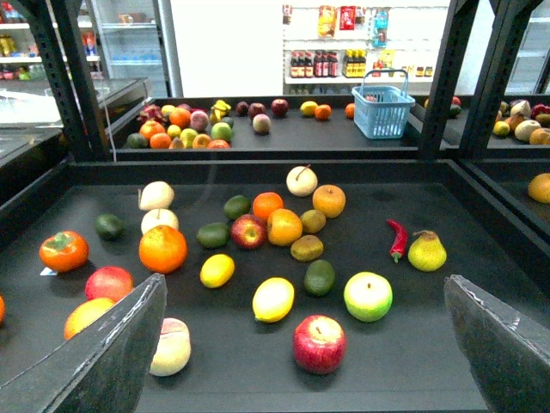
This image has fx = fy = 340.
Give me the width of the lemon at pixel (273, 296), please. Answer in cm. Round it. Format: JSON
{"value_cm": 7}
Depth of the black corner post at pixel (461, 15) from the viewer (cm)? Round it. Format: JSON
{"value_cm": 89}
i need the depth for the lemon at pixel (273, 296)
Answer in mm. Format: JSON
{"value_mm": 584}
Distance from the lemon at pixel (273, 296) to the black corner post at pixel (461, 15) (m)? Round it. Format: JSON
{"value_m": 0.88}
